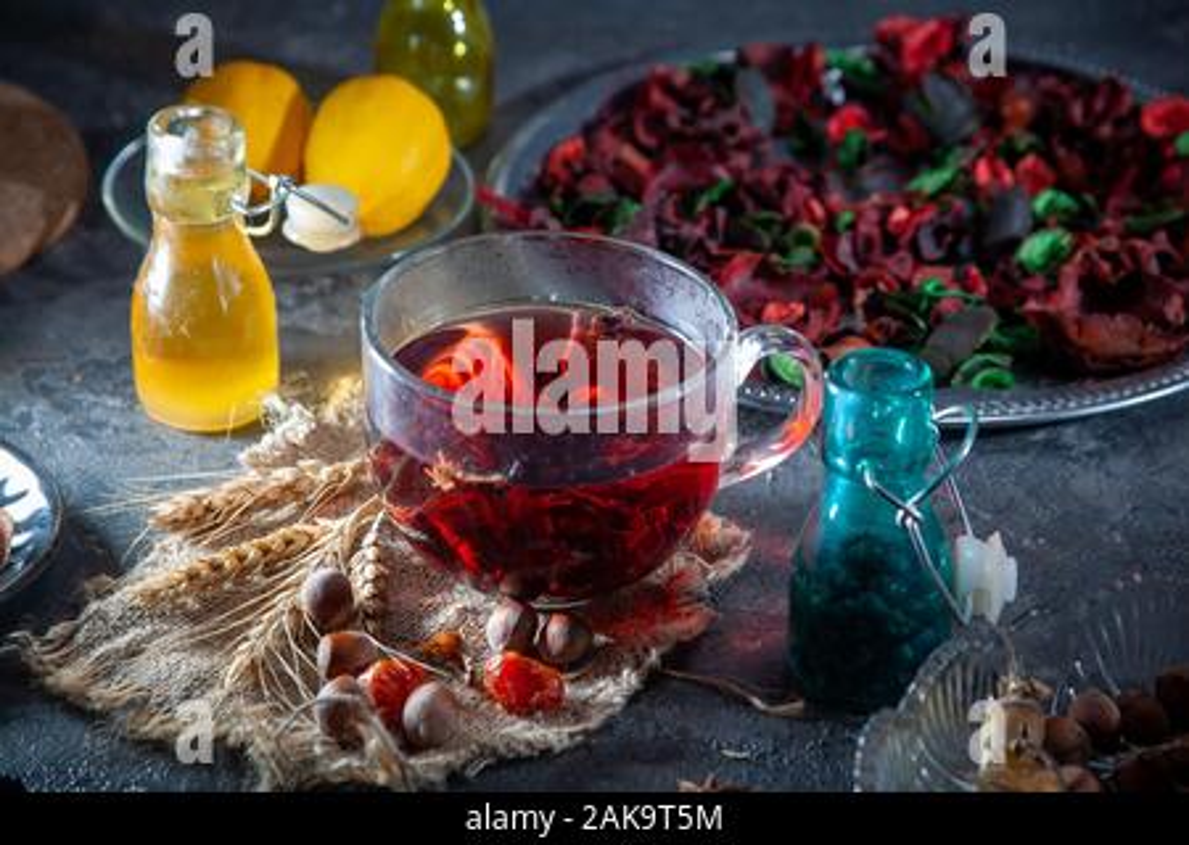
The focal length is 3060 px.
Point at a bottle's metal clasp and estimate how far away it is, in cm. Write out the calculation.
Location: (928, 489)
Opposite edges: (944, 407), (955, 616)
Size in the image = sqrt((955 - 944)^2 + (616 - 407)^2) = 209 px
Physical size: about 5.7 cm
Depth = focal length * physical size / size in the image = 3060 * 5.7 / 209 = 83.5 cm
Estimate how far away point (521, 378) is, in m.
0.891
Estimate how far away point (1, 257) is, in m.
1.078
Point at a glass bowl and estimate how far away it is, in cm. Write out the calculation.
Location: (276, 244)
Opposite edges: (104, 204), (455, 231)
Size in the image = sqrt((455 - 104)^2 + (231 - 204)^2) = 352 px
Physical size: about 12.5 cm
Depth = focal length * physical size / size in the image = 3060 * 12.5 / 352 = 108.7 cm
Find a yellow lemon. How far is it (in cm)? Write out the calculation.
Location: (381, 149)
Opposite edges: (350, 80), (410, 220)
Size in the image = sqrt((410 - 350)^2 + (220 - 80)^2) = 152 px
Physical size: about 5.3 cm
Depth = focal length * physical size / size in the image = 3060 * 5.3 / 152 = 106.7 cm
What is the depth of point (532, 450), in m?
0.839
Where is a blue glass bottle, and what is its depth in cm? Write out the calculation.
Location: (867, 542)
Opposite edges: (857, 711), (883, 349)
Size in the image = sqrt((883 - 857)^2 + (711 - 349)^2) = 363 px
Physical size: about 10.0 cm
Depth = focal length * physical size / size in the image = 3060 * 10.0 / 363 = 84.3 cm
